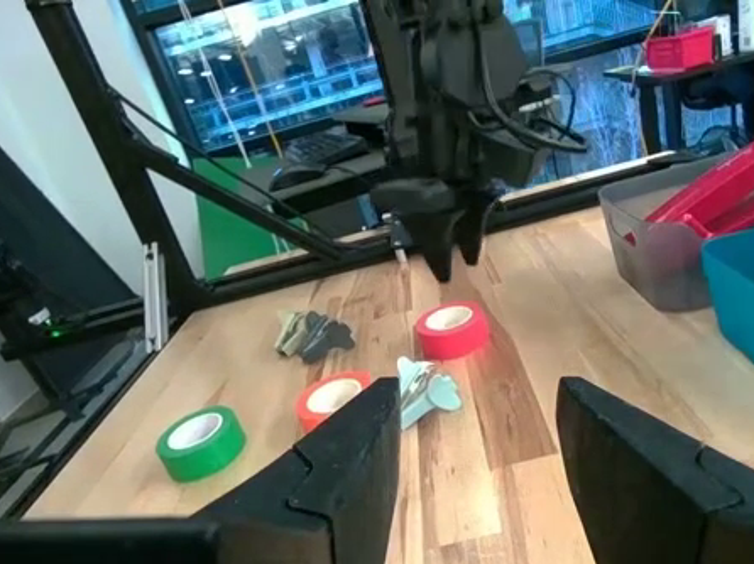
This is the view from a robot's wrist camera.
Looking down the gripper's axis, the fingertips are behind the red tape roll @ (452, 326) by 0.352 m.
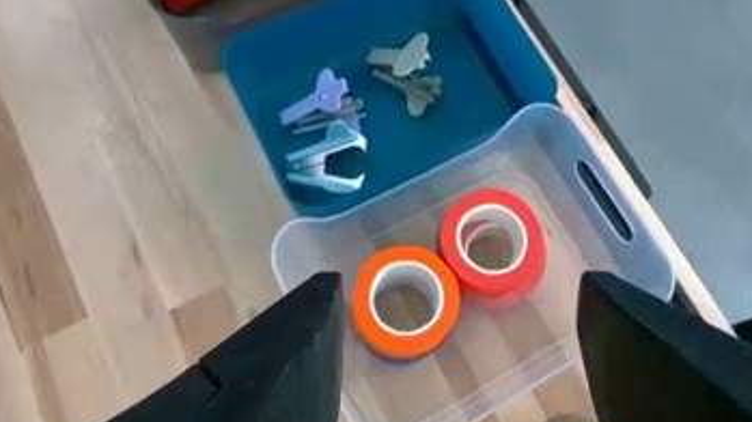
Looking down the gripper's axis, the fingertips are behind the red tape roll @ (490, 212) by 0.293 m.
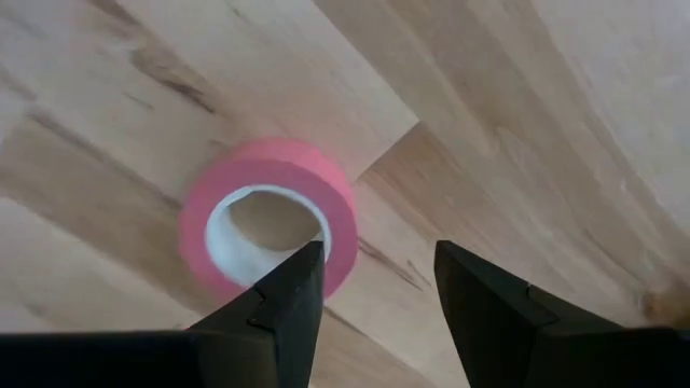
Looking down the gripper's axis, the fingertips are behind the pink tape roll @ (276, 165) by 0.014 m.
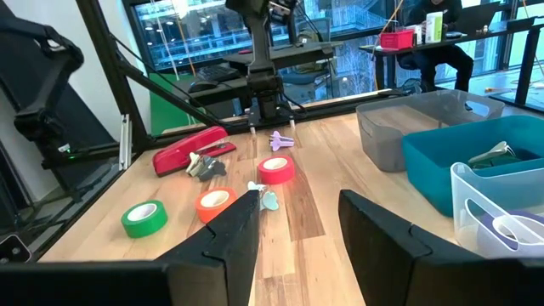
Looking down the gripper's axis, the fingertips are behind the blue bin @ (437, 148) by 0.292 m.
